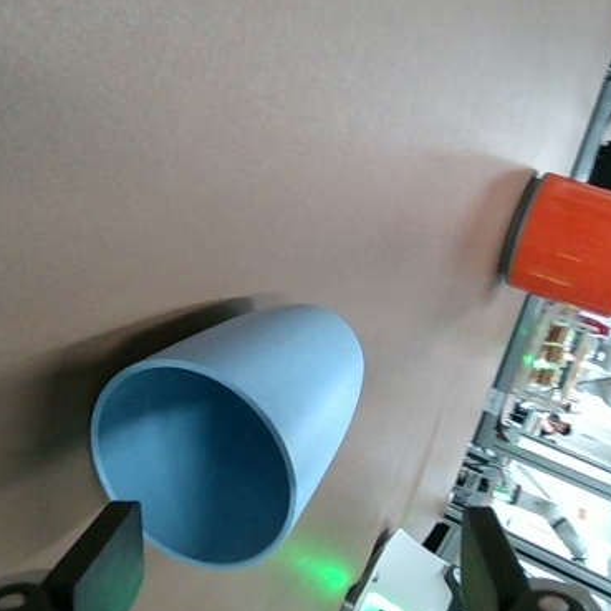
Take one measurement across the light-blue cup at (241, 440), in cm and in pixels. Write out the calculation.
Actual size ≈ 10.7 cm
Edges: (115, 499), (361, 385)
Size in the image = √((361 - 115)² + (499 - 385)²) = 271 px
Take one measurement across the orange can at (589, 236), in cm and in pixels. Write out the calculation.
Actual size ≈ 16.3 cm
Edges: (569, 301), (605, 189)
Size in the image = √((605 - 569)² + (301 - 189)²) = 118 px
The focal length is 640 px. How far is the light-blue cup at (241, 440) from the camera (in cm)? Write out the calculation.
Distance from the camera = focal length · actual size / size in the image = 640 · 10.7 / 271 = 25.3 cm
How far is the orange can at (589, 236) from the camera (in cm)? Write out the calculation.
Distance from the camera = focal length · actual size / size in the image = 640 · 16.3 / 118 = 88.4 cm
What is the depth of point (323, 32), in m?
0.270
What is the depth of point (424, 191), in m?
0.479
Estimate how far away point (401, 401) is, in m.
0.660
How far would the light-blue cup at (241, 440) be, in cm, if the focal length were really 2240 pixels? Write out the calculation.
Distance from the camera = focal length · actual size / size in the image = 2240 · 10.7 / 271 = 88.4 cm
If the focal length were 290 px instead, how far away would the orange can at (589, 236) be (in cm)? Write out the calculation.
Distance from the camera = focal length · actual size / size in the image = 290 · 16.3 / 118 = 40.1 cm
